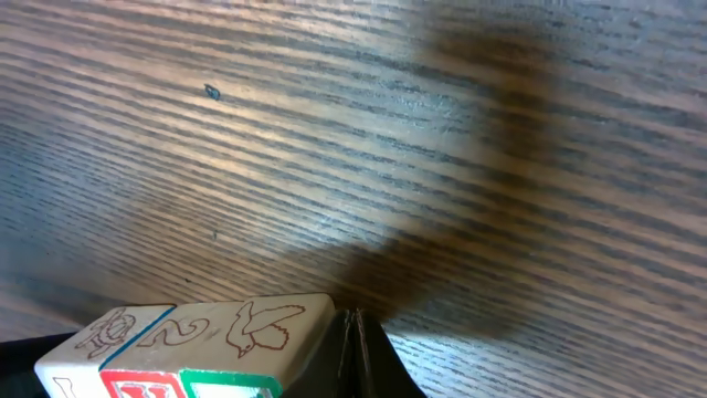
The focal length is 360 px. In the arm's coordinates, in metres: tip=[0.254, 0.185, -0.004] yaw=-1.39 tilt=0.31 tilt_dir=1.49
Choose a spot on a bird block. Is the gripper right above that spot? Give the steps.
Bird block: at (266, 325)
Going straight down, the gripper lands at: (356, 314)
Gap right in the picture: about -0.021 m
Gap up in the picture: about 0.001 m
Picture right, in the arm's axes = (cos(yaw), sin(yaw)) = (cos(-1.39), sin(-1.39)) = (0.180, -0.984)
Picture up, in the arm's axes = (-sin(yaw), cos(yaw)) = (0.984, 0.180)
Move = gap right * picture right + gap up * picture up = -0.021 * (0.180, -0.984) + 0.001 * (0.984, 0.180) = (-0.003, 0.021) m
New position = tip + move = (0.254, 0.185) + (-0.003, 0.021) = (0.251, 0.206) m
Length of the move = sqrt((-0.003)^2 + 0.021^2) = 0.021 m
Lined up (within 0.02 m)? 0.021 >= 0.02, so no
